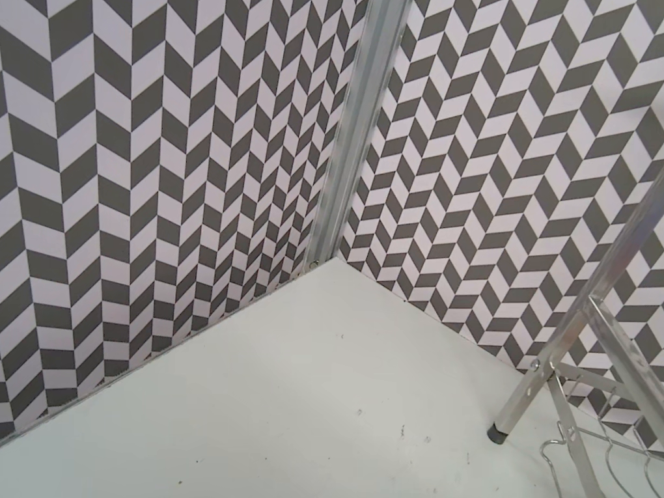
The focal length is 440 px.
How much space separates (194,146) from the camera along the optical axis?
36.0cm

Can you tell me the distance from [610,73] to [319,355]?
359 mm

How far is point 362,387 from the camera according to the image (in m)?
0.41

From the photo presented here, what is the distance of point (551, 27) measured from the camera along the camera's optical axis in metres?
0.44

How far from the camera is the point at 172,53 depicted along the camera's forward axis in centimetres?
30.4

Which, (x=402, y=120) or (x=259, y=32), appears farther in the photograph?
(x=402, y=120)

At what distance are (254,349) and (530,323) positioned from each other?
314mm

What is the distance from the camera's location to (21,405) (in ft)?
1.00

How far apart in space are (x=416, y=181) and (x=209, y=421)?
35.2 cm

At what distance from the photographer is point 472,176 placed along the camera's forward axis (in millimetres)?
505

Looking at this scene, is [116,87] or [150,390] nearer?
[116,87]

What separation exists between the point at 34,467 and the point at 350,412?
240 millimetres

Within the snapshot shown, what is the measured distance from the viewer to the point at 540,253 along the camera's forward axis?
1.601 ft

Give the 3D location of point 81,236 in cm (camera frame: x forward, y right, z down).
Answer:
(30.0, -17.9, -0.7)

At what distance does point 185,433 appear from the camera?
0.31 m

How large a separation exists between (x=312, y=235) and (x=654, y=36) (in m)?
0.39

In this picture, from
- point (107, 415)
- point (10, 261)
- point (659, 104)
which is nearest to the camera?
point (10, 261)

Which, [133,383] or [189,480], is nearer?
[189,480]

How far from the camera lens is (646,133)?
0.42 meters

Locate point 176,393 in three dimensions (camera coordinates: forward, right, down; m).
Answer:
(0.334, -0.125, 0.111)

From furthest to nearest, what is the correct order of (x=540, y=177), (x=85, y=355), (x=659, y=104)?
(x=540, y=177)
(x=659, y=104)
(x=85, y=355)

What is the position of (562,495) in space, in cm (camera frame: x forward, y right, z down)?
(37.5, 19.6, 20.0)

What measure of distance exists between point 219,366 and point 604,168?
0.40 metres
